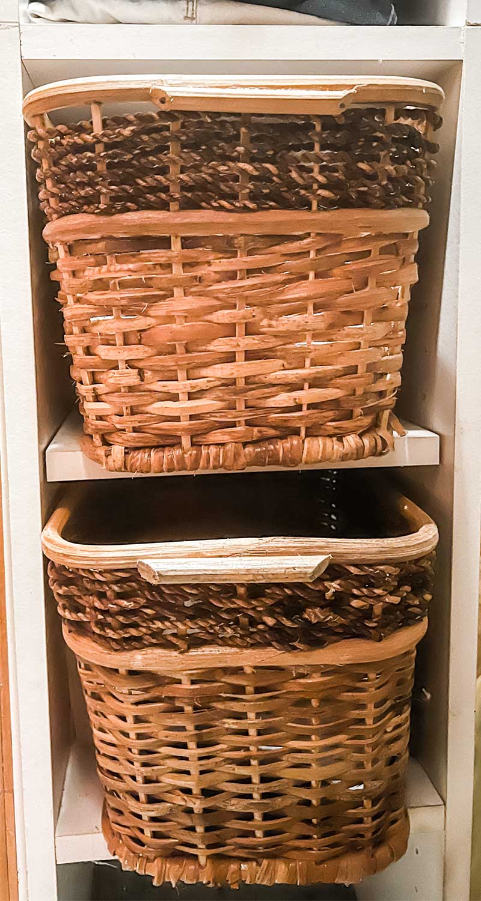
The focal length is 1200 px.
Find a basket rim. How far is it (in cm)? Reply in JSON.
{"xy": [235, 92], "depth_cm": 90.6}
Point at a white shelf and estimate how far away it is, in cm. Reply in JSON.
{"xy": [237, 44], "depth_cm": 98.3}
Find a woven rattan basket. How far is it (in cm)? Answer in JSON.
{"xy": [234, 265], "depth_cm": 93.9}
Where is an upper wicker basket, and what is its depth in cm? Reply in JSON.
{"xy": [232, 144], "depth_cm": 92.7}
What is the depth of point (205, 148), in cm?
92.7
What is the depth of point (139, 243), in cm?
94.7
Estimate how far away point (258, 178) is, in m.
0.934
